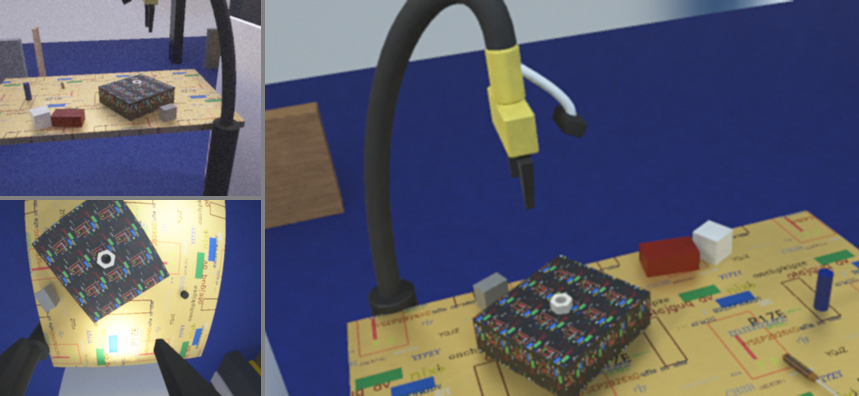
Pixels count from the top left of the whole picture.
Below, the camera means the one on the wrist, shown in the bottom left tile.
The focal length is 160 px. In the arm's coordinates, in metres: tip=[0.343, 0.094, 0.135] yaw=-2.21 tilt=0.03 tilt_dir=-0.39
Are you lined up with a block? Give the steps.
Block: at (47, 298)
Where the gripper would land: (98, 278)
Offset right in the image ≈ -0.126 m
Offset up in the image ≈ -0.051 m
Image right, in the arm's axes = (cos(yaw), sin(yaw)) = (cos(-2.21), sin(-2.21)) = (-0.597, -0.803)
Image up, in the arm's axes = (-sin(yaw), cos(yaw)) = (0.803, -0.597)
Move = offset right * image right + offset up * image up = -0.126 * (-0.597, -0.803) + (-0.051) * (0.803, -0.597) = (0.034, 0.132) m
New position = tip + move = (0.343, 0.094) + (0.034, 0.132) = (0.377, 0.226) m
Length of the move = sqrt(0.034^2 + 0.132^2) = 0.136 m
Lined up (within 0.02 m)? 0.136 >= 0.02, so no
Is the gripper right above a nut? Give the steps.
Nut: at (106, 265)
Where the gripper would land: (98, 278)
Offset right in the image ≈ 0.015 m
Offset up in the image ≈ 0.031 m
Image right, in the arm's axes = (cos(yaw), sin(yaw)) = (cos(-2.21), sin(-2.21)) = (-0.597, -0.803)
Image up, in the arm's axes = (-sin(yaw), cos(yaw)) = (0.803, -0.597)
Move = offset right * image right + offset up * image up = 0.015 * (-0.597, -0.803) + 0.031 * (0.803, -0.597) = (0.016, -0.031) m
New position = tip + move = (0.343, 0.094) + (0.016, -0.031) = (0.359, 0.063) m
Length of the move = sqrt(0.016^2 + (-0.031)^2) = 0.035 m
Lined up (within 0.02 m)? 0.035 >= 0.02, so no
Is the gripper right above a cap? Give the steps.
Cap: at (184, 294)
Where the gripper would land: (98, 278)
Offset right in the image ≈ 0.238 m
Offset up in the image ≈ -0.051 m
Image right, in the arm's axes = (cos(yaw), sin(yaw)) = (cos(-2.21), sin(-2.21)) = (-0.597, -0.803)
Image up, in the arm's axes = (-sin(yaw), cos(yaw)) = (0.803, -0.597)
Move = offset right * image right + offset up * image up = 0.238 * (-0.597, -0.803) + (-0.051) * (0.803, -0.597) = (-0.183, -0.161) m
New position = tip + move = (0.343, 0.094) + (-0.183, -0.161) = (0.160, -0.067) m
Length of the move = sqrt((-0.183)^2 + (-0.161)^2) = 0.244 m
Lined up (within 0.02 m)? 0.244 >= 0.02, so no
